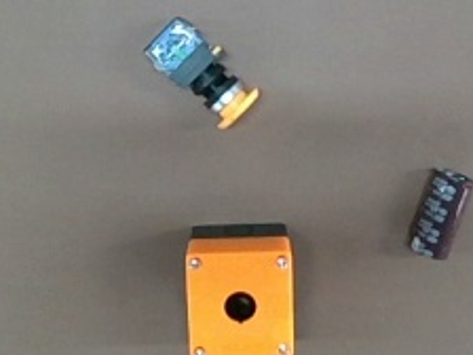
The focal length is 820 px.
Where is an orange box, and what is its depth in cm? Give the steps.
Position in the image: (237, 263)
Edge pixels: (186, 293), (292, 291)
Apparent size = √((292 - 186)² + (293 - 291)²) = 106 px
Real size ≈ 7.2 cm
Distance = focal length × real size / apparent size = 820 × 7.2 / 106 = 55.7 cm
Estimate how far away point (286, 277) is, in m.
0.555
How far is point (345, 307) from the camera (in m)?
0.624
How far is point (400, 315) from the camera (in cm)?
62.6
